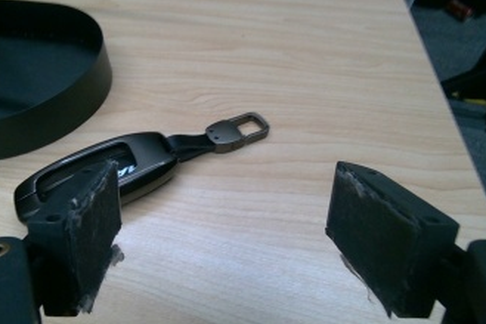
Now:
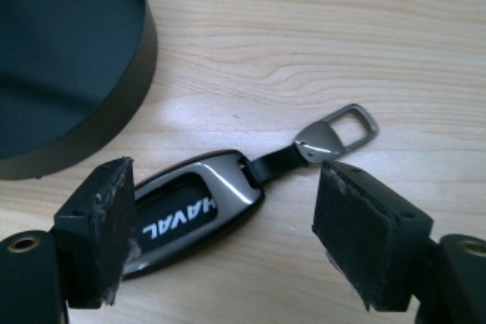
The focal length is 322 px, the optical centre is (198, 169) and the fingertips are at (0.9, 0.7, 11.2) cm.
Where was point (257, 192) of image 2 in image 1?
[171, 156]
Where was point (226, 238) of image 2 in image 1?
[145, 199]
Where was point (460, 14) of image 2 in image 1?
[327, 70]
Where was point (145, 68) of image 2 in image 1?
[97, 87]
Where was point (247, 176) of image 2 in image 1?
[164, 147]
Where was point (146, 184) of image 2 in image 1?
[79, 152]
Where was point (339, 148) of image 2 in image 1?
[239, 136]
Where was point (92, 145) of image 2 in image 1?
[46, 134]
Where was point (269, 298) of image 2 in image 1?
[179, 243]
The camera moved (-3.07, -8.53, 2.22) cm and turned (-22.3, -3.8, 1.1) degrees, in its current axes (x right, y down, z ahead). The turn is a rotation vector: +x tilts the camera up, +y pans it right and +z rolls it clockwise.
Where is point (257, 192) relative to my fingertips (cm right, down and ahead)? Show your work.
In image 1: (171, 156)
Lens distortion: small
Without the rotation = (171, 156) rotated by (22.3, 3.8, -1.1) degrees = (190, 22)
Parallax in y = 22 - 192 = -170 px
Pixels from centre = 22 - 169 = -147 px
Depth = (focal length * move down - pixels from centre * move ahead) / parallax = (322 * (-8.53) - (-147) * 2.22) / (-170) = (-2746.66 - (-326.34)) / (-170) = -2420.32 / (-170) = 14.2 cm
Right of the camera = (x - centre x) * depth / focal length = (257 - 198) * 14.2 / 322 = 2.6 cm
Down from the camera = (y - centre y) * depth / focal length = (192 - 169) * 14.2 / 322 = 1.0 cm
From the fingertips = (right, down, depth) - fingertips = (2.6, 1.0, 14.2) - (0.9, 0.7, 11.2) = (1.7, 0.3, 3.0) cm
Between the fingers? no
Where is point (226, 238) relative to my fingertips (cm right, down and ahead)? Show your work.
In image 1: (145, 199)
Lens distortion: small
Without the rotation = (145, 199) rotated by (22.3, 3.8, -1.1) degrees = (165, 72)
Parallax in y = 72 - 238 = -166 px
Pixels from centre = 72 - 169 = -97 px
Depth = (focal length * move down - pixels from centre * move ahead) / parallax = (322 * (-8.53) - (-97) * 2.22) / (-166) = (-2746.66 - (-215.34)) / (-166) = -2531.32 / (-166) = 15.2 cm
Right of the camera = (x - centre x) * depth / focal length = (226 - 198) * 15.2 / 322 = 1.3 cm
Down from the camera = (y - centre y) * depth / focal length = (238 - 169) * 15.2 / 322 = 3.3 cm
From the fingertips = (right, down, depth) - fingertips = (1.3, 3.3, 15.2) - (0.9, 0.7, 11.2) = (0.4, 2.6, 4.0) cm
Between the fingers? no
